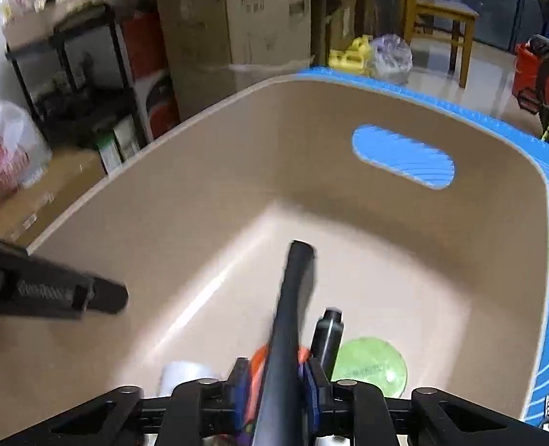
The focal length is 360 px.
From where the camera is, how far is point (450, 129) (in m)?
0.22

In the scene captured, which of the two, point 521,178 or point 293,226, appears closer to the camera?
point 521,178

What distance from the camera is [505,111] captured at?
157.5cm

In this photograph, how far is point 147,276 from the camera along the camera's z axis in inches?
8.76

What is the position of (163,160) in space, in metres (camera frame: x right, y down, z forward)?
(-0.065, -0.038, 0.205)

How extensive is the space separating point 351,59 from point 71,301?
1486 millimetres

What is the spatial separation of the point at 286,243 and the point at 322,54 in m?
1.14

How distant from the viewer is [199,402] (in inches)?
3.07

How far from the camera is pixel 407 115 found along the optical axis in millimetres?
238

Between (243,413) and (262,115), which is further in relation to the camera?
(262,115)

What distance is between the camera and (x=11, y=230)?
27.51 inches

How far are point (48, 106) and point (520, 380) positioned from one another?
1.21m

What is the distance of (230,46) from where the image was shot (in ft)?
2.73

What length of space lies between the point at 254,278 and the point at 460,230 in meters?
0.16

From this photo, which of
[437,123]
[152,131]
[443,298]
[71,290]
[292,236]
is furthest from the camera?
[152,131]

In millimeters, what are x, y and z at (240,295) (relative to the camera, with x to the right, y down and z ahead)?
(-25, 54, 264)

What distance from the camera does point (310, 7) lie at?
102.7 centimetres

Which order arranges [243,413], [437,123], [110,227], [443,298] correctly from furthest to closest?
[443,298] → [437,123] → [110,227] → [243,413]

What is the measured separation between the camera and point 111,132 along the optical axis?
972mm

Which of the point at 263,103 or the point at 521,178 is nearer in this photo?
the point at 521,178

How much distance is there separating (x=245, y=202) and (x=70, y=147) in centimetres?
90.2

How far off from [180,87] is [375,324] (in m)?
0.99

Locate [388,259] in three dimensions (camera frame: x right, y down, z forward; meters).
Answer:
(0.092, 0.028, 0.283)
